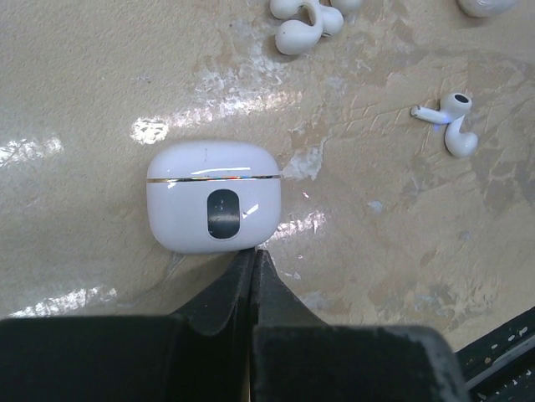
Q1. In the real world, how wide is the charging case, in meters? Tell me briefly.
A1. Somewhere near 0.05 metres.

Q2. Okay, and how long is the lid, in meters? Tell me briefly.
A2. About 0.05 metres.

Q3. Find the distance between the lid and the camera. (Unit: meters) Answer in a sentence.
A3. It's about 0.12 metres away.

